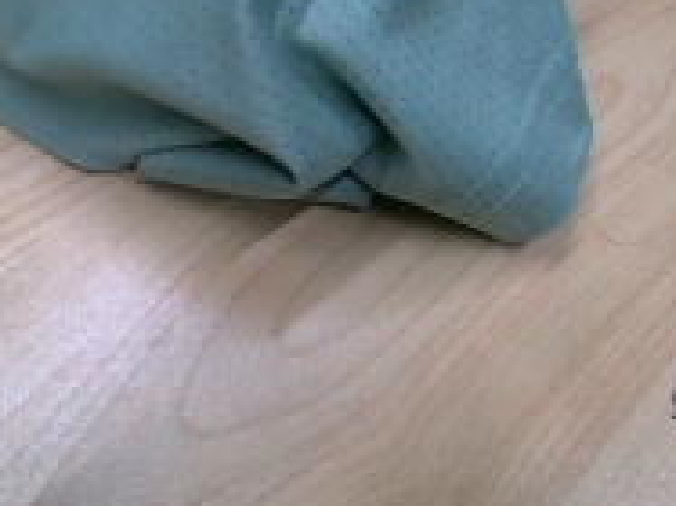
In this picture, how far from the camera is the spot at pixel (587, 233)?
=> 0.157 metres
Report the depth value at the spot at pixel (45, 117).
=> 0.141 metres
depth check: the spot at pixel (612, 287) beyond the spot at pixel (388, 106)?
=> yes
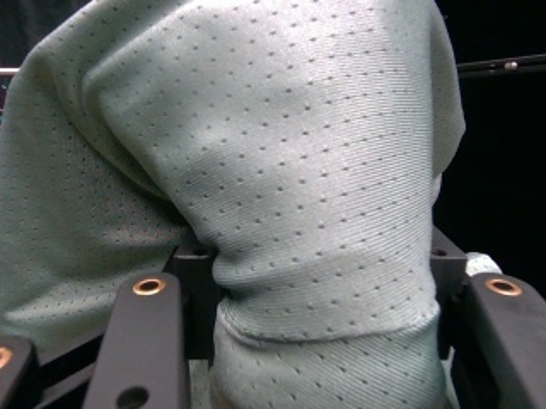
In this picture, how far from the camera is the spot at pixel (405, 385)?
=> 0.068 metres
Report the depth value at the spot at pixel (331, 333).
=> 0.067 metres
